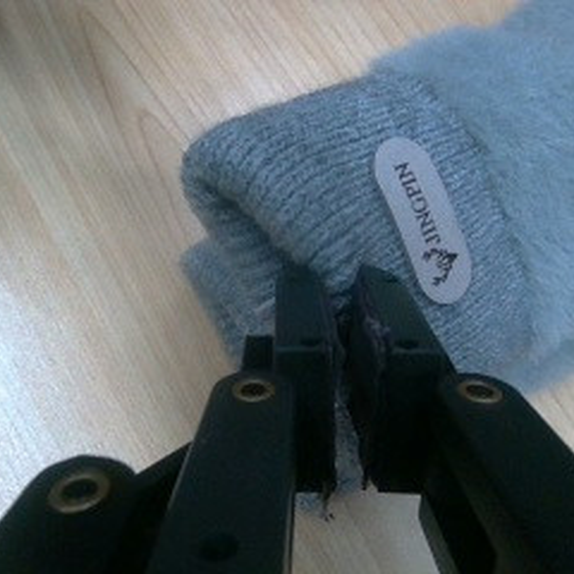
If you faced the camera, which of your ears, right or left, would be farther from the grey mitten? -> right
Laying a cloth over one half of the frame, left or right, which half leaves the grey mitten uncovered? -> left
